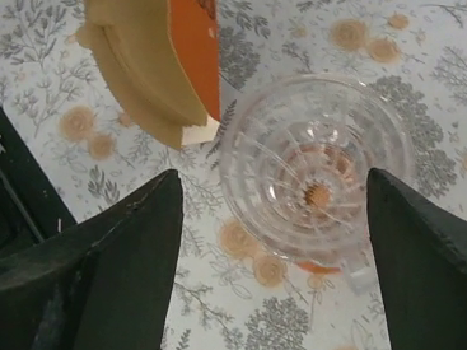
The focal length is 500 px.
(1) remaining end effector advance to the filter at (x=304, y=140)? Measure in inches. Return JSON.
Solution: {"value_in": 4.4}
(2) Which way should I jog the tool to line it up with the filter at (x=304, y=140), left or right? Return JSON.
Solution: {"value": "right"}
